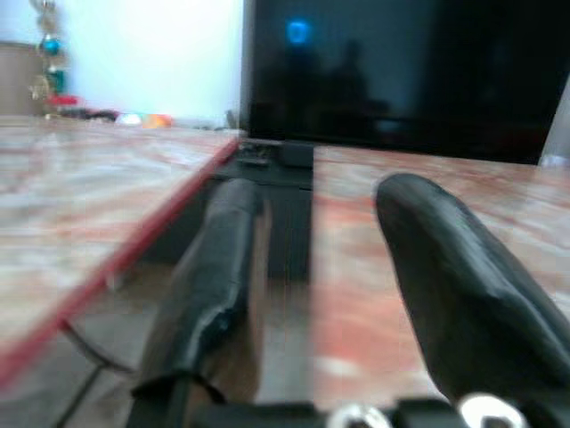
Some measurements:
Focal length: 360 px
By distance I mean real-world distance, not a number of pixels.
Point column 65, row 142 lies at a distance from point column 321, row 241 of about 68.0 centimeters.
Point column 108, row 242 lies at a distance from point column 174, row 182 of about 21.2 centimeters.
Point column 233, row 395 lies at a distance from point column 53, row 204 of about 43.7 centimeters.
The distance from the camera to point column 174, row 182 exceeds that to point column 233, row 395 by 47.1 centimeters.
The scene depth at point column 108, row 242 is 34.1 centimeters.
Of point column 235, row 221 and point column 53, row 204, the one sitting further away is point column 53, row 204.
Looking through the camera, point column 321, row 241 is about 38.5 centimeters away.
